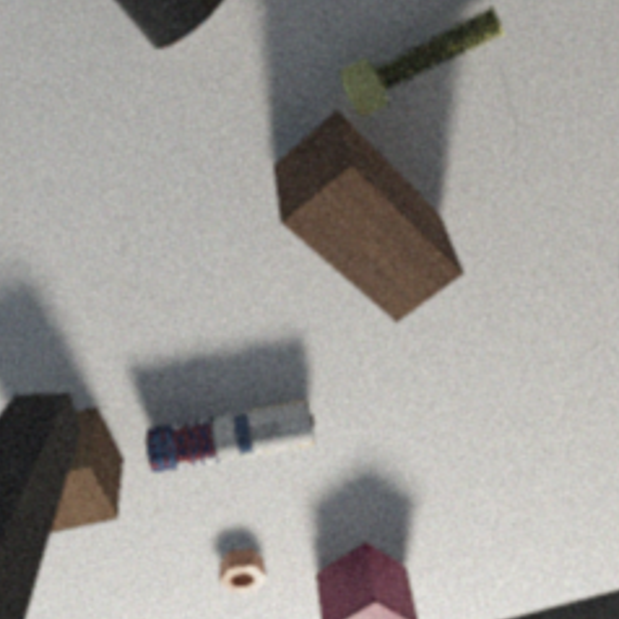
The depth of the block located at (365, 219) is 250 millimeters.
The camera is separated from the bolt located at (417, 58) by 246 millimeters.
As the crow flies, the block located at (365, 219) to the bolt located at (417, 58) is 49 millimeters.
Ranking pixel (381, 219) and pixel (102, 477) by depth, the farther comes out as pixel (102, 477).
Between pixel (110, 386) and pixel (381, 219), the distance is 137 millimeters.
The Euclidean distance from pixel (420, 3) to pixel (464, 19) measures 14 millimeters.
The photo places pixel (464, 19) at a depth of 243 millimeters.
The camera sees pixel (438, 537) at a depth of 409 millimeters.
